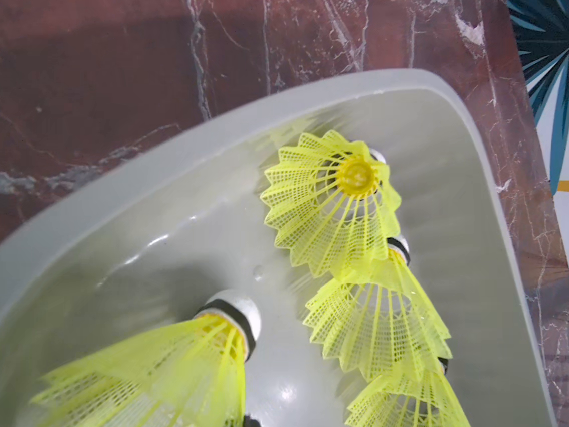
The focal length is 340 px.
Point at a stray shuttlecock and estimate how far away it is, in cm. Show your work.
Position in the image: (376, 323)
Endpoints: (322, 350), (427, 297)
Apparent span = √((427 − 322)² + (350 − 297)²) = 118 px
Physical span ≈ 5.9 cm
Depth = focal length × physical span ÷ apparent span = 340 × 5.9 ÷ 118 = 17.0 cm
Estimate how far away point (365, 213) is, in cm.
16.1
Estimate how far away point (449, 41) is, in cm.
31.3
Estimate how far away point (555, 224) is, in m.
0.448
